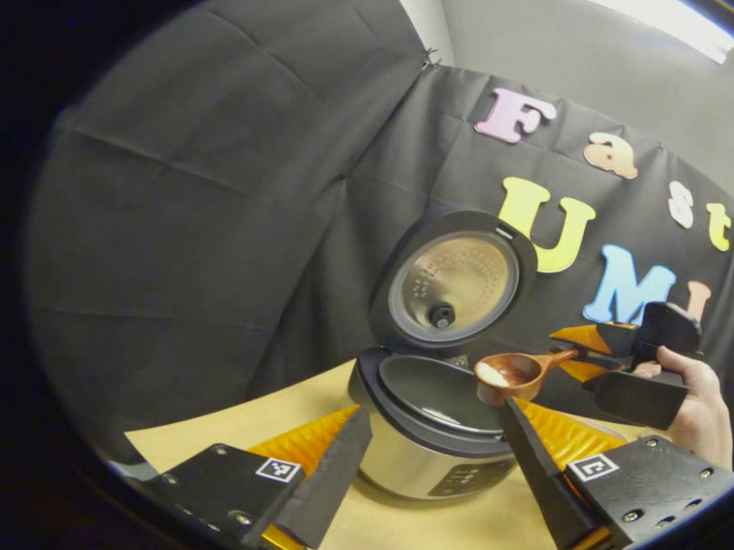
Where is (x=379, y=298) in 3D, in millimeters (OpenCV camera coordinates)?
(16, 37, 377)

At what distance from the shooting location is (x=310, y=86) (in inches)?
24.68

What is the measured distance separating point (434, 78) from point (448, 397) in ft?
4.69

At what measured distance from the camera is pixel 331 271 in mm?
923

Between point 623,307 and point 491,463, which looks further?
point 623,307

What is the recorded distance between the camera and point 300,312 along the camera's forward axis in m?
0.94

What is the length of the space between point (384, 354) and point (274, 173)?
0.59 m

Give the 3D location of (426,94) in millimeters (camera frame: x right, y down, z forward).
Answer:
(202, -897, 953)

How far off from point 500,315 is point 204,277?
664 mm

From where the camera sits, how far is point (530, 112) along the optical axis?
867 mm

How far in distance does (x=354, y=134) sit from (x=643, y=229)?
1186mm

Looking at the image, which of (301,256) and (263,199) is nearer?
(263,199)

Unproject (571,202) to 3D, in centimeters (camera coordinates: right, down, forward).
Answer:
(72.3, -30.8, 77.1)

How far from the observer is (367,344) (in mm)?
899

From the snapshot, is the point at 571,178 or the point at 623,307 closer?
the point at 623,307

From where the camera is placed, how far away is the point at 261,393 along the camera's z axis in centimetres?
84.8

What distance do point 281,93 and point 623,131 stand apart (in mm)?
1462

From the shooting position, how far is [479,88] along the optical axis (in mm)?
939

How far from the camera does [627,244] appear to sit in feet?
2.23

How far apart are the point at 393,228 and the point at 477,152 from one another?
47.9cm

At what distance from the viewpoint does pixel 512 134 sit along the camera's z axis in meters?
0.88
